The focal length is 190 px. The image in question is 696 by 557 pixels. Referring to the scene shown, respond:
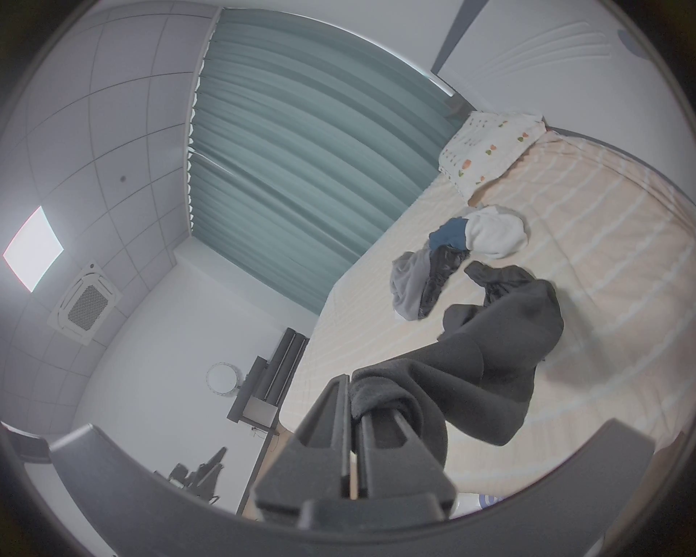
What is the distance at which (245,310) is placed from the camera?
2958 mm

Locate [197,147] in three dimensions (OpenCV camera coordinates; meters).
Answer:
(-1.790, -1.577, 1.567)

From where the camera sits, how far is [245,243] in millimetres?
2533

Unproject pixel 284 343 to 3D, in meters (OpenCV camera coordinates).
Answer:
(-1.017, 1.033, 2.859)

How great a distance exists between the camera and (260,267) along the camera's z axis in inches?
111.61

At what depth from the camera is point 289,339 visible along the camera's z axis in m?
2.924

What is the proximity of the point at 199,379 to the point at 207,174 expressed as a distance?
2872 millimetres

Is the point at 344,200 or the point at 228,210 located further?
the point at 228,210

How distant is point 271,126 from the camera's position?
133.5 cm

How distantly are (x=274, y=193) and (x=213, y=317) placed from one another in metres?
2.258

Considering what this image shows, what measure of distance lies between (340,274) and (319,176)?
4.040 ft

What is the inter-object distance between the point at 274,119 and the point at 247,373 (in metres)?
3.308

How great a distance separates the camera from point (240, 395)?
212.4 cm

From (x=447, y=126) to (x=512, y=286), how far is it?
1.500 meters

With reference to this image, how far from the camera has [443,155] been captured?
0.879 metres

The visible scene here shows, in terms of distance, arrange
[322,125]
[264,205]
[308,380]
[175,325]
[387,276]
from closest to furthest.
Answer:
[387,276]
[308,380]
[322,125]
[264,205]
[175,325]

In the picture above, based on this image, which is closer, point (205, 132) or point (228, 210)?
point (205, 132)

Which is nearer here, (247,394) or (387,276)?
(387,276)

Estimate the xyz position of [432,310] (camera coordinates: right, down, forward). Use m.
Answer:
(0.259, 0.096, 0.539)

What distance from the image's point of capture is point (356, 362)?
2.472 ft

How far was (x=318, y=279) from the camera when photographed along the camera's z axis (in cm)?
264.0

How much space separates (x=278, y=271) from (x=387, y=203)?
6.246ft

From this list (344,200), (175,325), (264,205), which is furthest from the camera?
(175,325)
